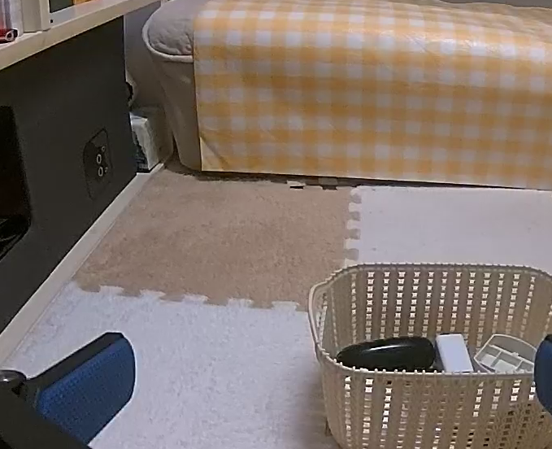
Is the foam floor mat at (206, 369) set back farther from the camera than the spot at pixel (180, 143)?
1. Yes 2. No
2
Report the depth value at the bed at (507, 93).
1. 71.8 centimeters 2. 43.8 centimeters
1
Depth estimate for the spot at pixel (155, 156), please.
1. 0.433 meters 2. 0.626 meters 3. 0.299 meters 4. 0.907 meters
4
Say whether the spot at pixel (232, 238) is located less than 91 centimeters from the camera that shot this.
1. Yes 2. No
1
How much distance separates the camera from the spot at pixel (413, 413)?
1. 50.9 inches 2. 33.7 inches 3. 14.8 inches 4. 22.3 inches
3
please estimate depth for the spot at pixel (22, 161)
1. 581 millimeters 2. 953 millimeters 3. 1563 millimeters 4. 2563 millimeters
1
